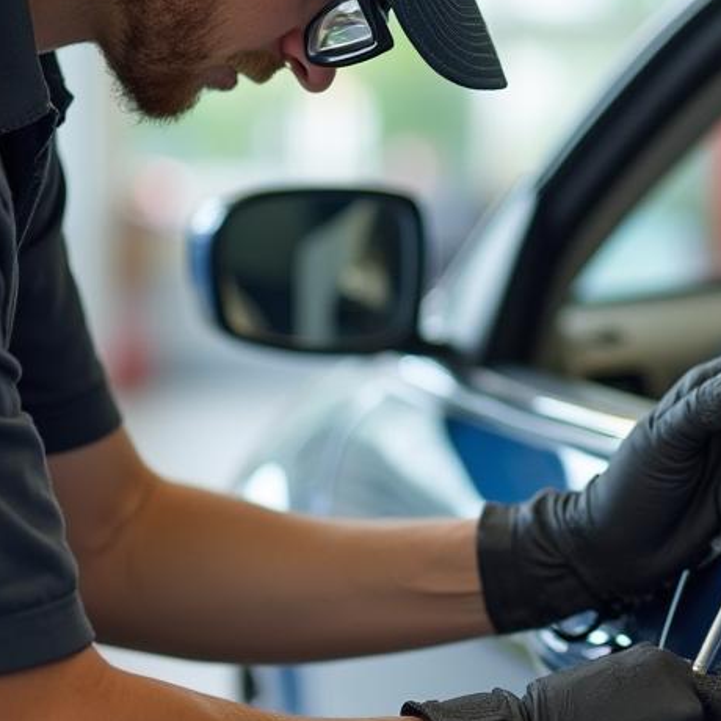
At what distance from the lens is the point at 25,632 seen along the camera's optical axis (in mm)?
1159

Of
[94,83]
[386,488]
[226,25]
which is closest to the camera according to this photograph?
[226,25]

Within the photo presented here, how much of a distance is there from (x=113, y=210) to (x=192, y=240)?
10.8 m

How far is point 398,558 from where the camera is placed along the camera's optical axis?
1715mm

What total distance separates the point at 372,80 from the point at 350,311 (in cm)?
1164

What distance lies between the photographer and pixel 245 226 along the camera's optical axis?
2.16 m

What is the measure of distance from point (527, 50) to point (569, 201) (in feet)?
37.5

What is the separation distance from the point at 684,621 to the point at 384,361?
960mm

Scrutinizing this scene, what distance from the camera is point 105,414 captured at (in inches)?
74.1

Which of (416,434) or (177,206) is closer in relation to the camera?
(416,434)

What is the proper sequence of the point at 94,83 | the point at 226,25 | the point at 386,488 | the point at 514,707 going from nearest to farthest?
1. the point at 514,707
2. the point at 226,25
3. the point at 386,488
4. the point at 94,83

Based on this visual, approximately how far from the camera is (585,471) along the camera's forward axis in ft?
5.35

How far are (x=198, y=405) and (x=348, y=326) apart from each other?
28.7 feet

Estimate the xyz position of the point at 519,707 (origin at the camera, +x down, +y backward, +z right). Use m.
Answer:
(0.23, -1.29, 0.10)

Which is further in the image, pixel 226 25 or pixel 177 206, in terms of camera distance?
pixel 177 206

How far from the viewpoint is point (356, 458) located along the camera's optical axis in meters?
2.12

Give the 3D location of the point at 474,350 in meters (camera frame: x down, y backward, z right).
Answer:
(-0.01, -2.04, 0.12)

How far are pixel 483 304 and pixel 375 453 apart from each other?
19 centimetres

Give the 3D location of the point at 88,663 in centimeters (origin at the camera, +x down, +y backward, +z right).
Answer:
(18, -121, -16)

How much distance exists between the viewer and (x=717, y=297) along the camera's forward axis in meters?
2.44

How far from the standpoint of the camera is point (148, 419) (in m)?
10.1

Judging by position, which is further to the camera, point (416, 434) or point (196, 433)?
point (196, 433)

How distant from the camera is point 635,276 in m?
12.9
